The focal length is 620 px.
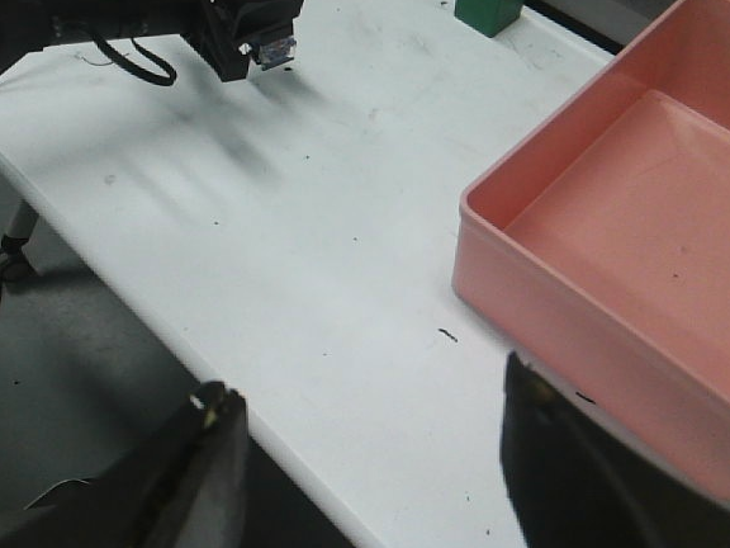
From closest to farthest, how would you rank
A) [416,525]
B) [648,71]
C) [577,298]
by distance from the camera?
1. [577,298]
2. [416,525]
3. [648,71]

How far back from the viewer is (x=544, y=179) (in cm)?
48.2

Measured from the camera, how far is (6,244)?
3.941ft

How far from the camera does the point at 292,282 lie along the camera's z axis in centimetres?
45.3

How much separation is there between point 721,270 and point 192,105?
444mm

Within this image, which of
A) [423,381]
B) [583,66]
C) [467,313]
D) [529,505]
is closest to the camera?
[529,505]

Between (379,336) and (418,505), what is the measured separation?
0.112 m

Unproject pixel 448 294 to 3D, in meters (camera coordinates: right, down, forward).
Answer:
(0.061, 0.015, 0.456)

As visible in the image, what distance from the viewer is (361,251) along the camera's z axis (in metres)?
0.471

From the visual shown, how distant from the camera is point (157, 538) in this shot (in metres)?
0.075

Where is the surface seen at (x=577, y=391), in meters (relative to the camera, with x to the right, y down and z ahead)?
(0.141, 0.078, 0.422)

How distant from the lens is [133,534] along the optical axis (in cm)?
6.9

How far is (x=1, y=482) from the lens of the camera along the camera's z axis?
1038 mm

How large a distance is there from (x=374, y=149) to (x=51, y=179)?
25.7 cm

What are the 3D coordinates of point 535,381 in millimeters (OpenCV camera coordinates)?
(29, 18, 107)

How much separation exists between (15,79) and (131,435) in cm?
72.1

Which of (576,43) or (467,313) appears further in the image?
(576,43)

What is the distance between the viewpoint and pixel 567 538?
85mm

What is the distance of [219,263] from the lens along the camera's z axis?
0.457 m

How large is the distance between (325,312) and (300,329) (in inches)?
0.83

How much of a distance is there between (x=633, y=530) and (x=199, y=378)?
1.245ft

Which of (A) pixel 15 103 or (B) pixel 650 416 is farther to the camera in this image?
(A) pixel 15 103

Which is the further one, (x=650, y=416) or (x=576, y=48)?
(x=576, y=48)
